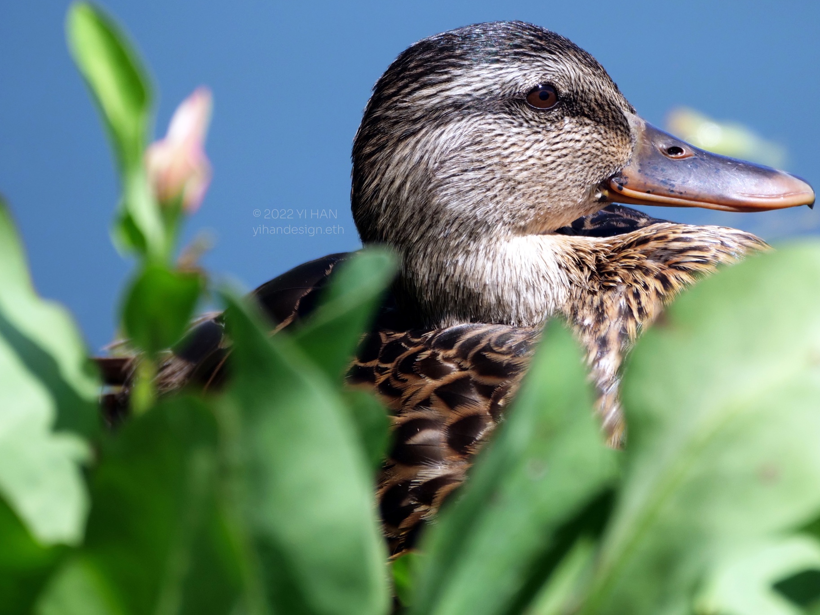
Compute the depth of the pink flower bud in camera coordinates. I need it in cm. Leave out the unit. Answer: 34.9
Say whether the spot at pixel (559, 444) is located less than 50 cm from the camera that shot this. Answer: yes
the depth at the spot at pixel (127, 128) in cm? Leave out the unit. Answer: 34.2
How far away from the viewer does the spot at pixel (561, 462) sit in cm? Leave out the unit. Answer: 33.6
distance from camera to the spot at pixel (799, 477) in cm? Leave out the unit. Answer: 33.2
